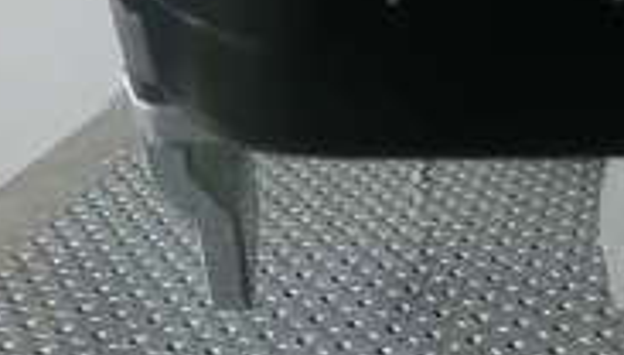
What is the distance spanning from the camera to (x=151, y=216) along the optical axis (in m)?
0.627

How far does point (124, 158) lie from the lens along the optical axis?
0.705 meters

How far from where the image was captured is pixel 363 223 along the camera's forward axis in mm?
608

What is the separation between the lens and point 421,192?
2.107 ft

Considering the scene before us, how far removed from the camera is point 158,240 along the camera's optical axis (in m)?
0.596

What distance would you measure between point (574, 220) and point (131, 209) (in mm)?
265

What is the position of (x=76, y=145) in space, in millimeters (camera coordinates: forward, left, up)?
(728, 163, 22)

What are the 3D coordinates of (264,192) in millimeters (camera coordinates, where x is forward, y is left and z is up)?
(651, 30, -10)

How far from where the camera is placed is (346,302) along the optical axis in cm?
53.1

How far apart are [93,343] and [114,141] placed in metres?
0.250

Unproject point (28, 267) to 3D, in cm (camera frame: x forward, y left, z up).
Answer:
(57.5, 15.6, -5.0)

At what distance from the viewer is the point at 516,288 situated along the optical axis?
0.536 m

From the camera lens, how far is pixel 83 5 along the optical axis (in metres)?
1.451

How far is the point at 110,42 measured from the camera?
1.464m
